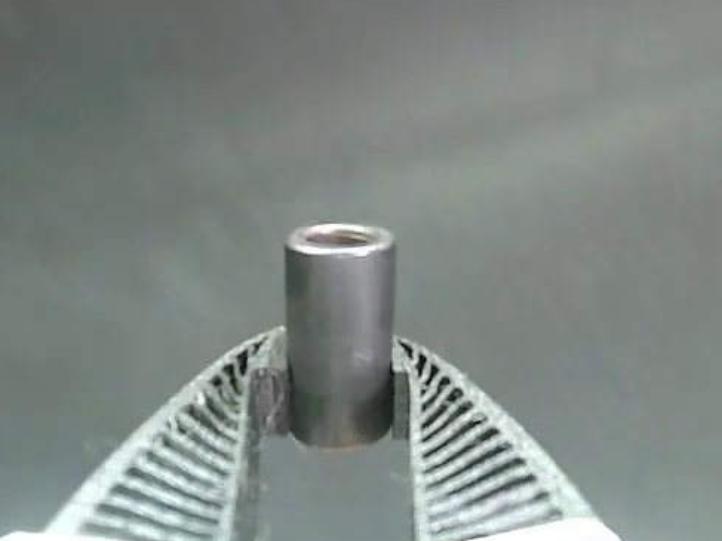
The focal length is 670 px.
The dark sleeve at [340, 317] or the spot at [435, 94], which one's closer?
The dark sleeve at [340, 317]
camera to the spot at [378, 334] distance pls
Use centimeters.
12 cm
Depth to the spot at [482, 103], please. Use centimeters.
34 cm
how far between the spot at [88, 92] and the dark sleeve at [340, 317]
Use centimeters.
24 cm
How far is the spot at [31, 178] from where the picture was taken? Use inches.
11 in
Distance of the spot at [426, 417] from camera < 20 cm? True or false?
True
